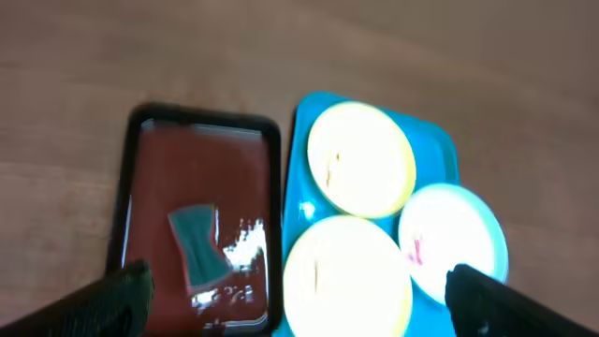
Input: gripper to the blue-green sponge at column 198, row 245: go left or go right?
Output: left
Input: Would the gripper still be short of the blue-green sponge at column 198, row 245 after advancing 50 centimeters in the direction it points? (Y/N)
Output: N
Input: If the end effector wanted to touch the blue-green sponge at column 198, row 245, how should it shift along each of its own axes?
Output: left: 12.3 centimeters, down: 17.2 centimeters and forward: 21.7 centimeters
